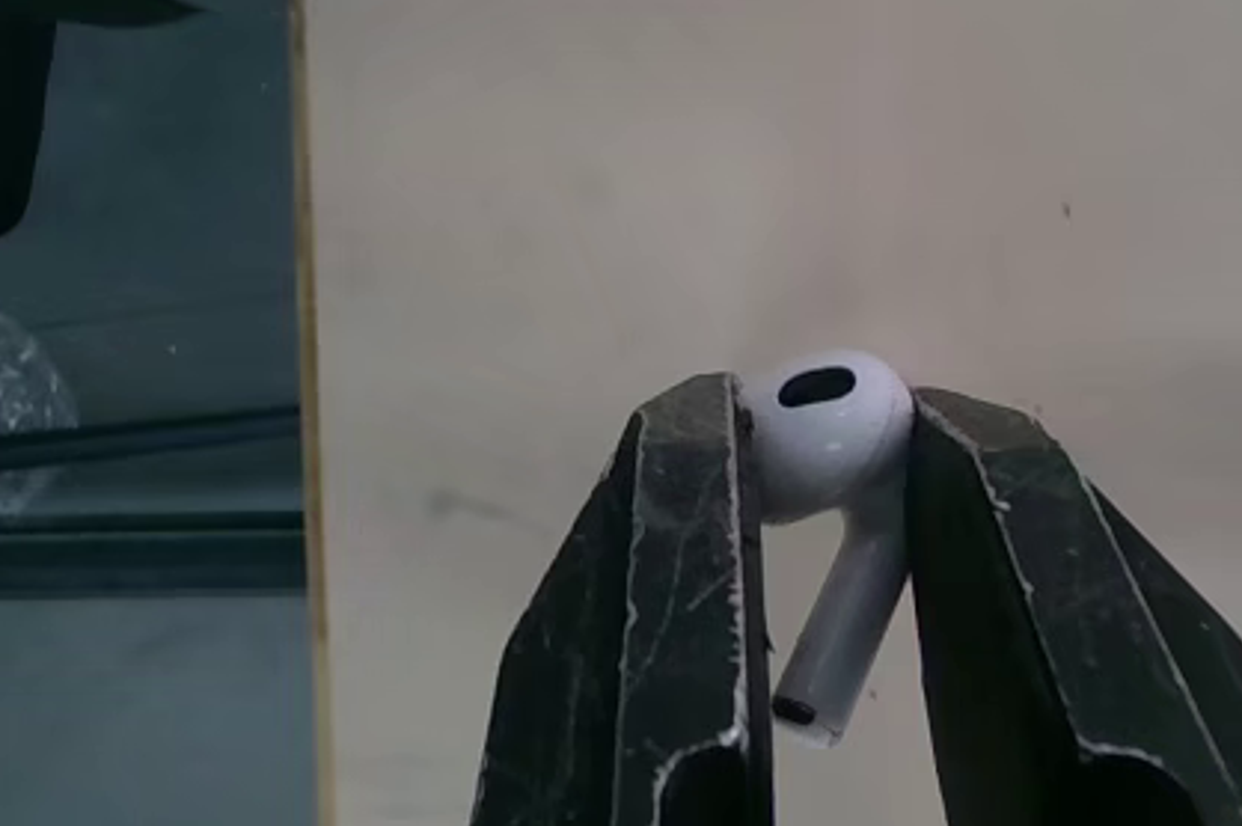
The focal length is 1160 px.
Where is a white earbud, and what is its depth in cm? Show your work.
Position in the image: (836, 408)
Endpoints: (824, 355), (857, 701)
Size in the image = √((857 − 824)² + (701 − 355)²) = 348 px
True size ≈ 2.9 cm
Distance from the camera = focal length × true size / size in the image = 1160 × 2.9 / 348 = 9.7 cm
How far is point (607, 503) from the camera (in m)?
0.079
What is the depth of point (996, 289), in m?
0.101
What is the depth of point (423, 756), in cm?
10.7
